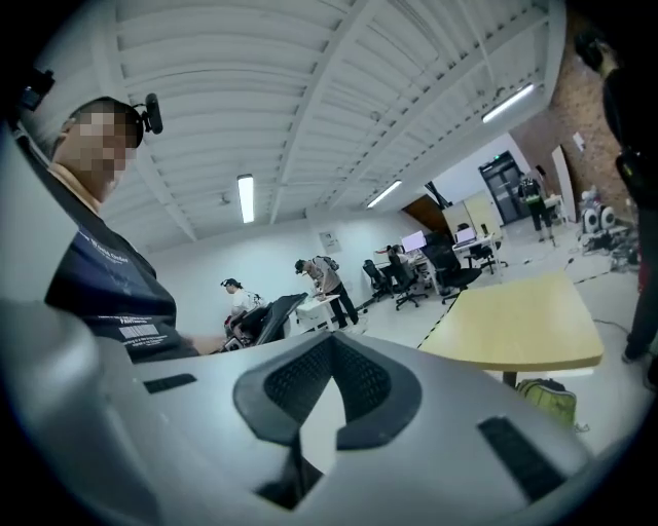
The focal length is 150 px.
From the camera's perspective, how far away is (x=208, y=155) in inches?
53.92

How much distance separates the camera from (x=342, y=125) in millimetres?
1744

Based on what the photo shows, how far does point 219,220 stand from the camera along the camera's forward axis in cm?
268.6

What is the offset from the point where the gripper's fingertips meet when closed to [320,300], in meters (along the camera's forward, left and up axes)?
(2.512, 0.182, -0.683)

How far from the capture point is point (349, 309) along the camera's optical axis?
2.842m

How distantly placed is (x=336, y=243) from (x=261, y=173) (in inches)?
96.36

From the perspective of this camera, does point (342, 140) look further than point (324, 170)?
No

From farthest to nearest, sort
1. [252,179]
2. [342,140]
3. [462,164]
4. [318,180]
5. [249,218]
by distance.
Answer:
[462,164]
[318,180]
[249,218]
[342,140]
[252,179]

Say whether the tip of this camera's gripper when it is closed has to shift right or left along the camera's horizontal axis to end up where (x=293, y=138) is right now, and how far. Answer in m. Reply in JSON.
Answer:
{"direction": "left", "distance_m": 0.437}

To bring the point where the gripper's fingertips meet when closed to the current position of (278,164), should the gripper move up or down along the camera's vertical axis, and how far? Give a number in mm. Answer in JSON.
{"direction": "up", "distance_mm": 1455}

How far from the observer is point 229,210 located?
2563 mm

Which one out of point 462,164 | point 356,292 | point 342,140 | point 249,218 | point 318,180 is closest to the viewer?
point 342,140

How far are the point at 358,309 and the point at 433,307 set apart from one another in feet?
6.177

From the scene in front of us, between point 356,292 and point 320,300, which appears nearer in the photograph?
point 320,300

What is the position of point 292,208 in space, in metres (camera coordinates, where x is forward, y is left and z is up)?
(3.622, 0.942, 1.215)

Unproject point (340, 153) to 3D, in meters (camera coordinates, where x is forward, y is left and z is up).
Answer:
(2.328, -0.161, 1.759)

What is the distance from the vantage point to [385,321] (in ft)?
8.387

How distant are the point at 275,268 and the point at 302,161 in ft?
7.131

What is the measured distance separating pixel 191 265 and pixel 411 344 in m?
3.963

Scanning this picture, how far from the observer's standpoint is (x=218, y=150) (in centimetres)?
138.5

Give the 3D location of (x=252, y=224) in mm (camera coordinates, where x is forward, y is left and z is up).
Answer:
(3262, 1786, 759)

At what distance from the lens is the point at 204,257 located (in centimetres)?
266.0

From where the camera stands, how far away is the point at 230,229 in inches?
118.46

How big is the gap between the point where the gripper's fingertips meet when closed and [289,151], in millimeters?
2187

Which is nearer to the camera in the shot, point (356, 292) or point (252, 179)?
point (252, 179)

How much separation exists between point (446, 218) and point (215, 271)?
24.311 feet

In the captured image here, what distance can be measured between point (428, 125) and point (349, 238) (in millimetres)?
3161
